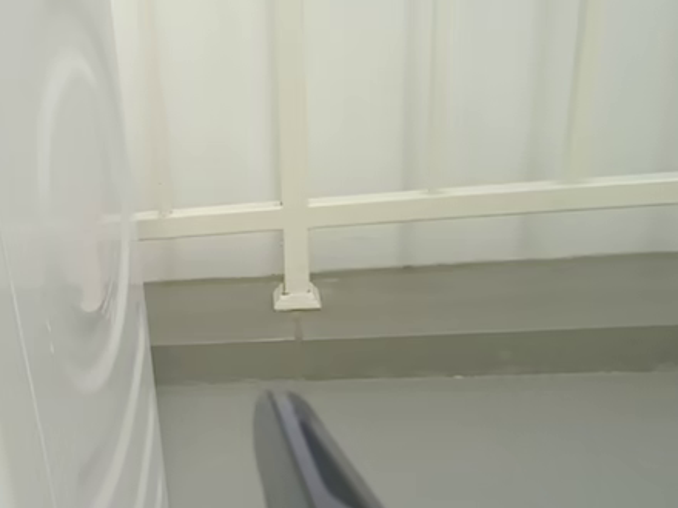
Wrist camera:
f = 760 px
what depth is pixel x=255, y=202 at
1.32 meters.
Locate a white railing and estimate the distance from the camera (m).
x=577, y=180, 1.34 meters
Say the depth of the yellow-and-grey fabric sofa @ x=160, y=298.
No yellow-and-grey fabric sofa visible.
